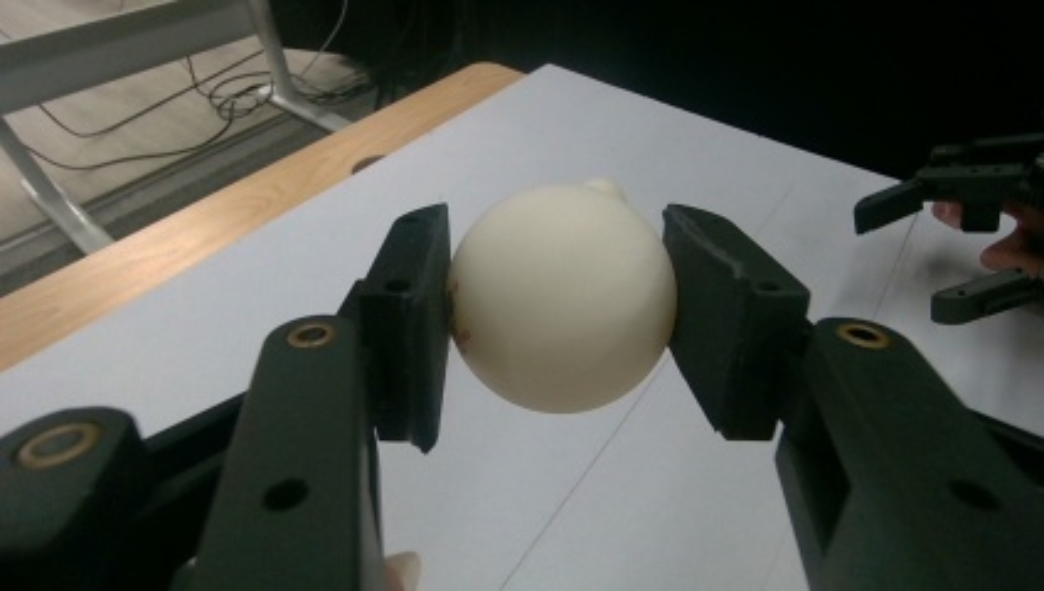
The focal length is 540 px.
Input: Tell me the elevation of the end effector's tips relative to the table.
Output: 181 mm
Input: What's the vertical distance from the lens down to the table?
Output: 255 mm
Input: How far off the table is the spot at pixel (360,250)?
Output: 0 mm
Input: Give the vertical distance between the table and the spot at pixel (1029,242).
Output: 50 mm
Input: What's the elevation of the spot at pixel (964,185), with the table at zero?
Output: 80 mm
